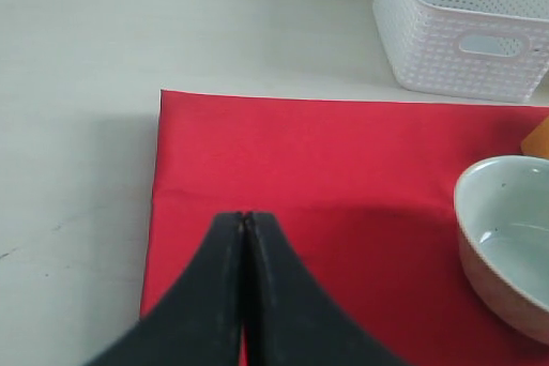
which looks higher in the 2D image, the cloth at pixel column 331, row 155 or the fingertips the cloth at pixel column 331, row 155
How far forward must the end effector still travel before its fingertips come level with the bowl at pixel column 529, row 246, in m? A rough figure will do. 0.18 m
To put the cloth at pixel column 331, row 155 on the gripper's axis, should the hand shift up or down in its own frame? down
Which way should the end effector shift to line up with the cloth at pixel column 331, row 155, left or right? right
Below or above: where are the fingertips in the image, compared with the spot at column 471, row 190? below
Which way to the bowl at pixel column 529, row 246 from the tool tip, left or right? right
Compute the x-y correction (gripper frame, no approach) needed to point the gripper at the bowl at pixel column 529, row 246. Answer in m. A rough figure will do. right 0.17 m / down 0.12 m
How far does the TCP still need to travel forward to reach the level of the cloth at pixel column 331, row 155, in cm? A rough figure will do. 25 cm
